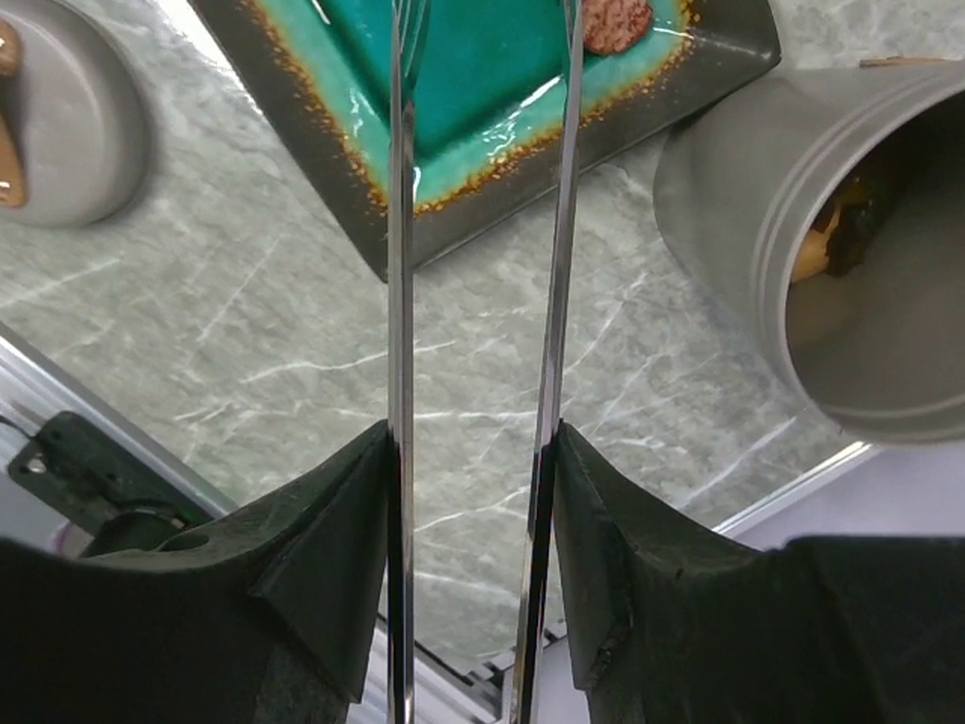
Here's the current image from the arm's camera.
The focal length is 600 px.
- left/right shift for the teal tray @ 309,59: 79 millimeters left.
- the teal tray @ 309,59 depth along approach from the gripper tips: 191 millimeters.
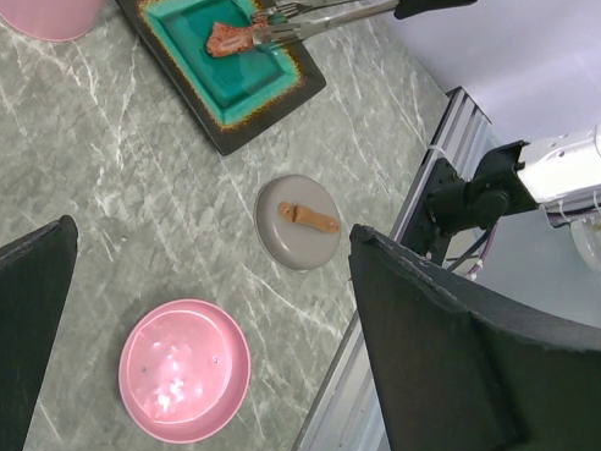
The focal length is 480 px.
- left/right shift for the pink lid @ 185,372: 34 millimeters left.
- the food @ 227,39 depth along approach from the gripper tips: 386 millimeters.
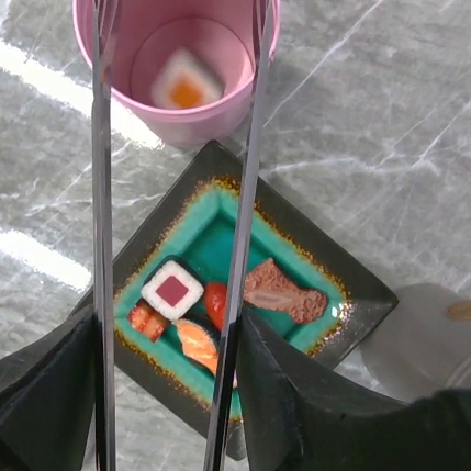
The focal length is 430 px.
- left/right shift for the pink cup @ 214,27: 29 millimeters right.
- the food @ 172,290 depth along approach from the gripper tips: 132 millimeters.
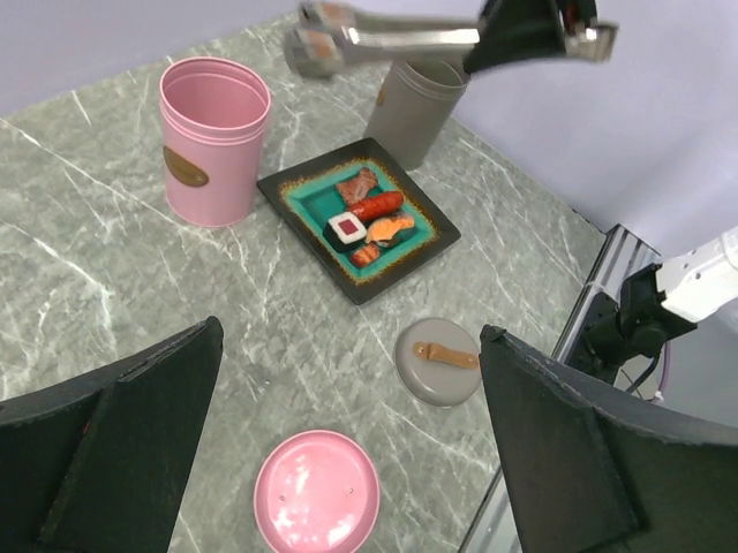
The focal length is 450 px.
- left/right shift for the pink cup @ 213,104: 170 millimeters left.
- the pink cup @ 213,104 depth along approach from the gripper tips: 384 millimeters.
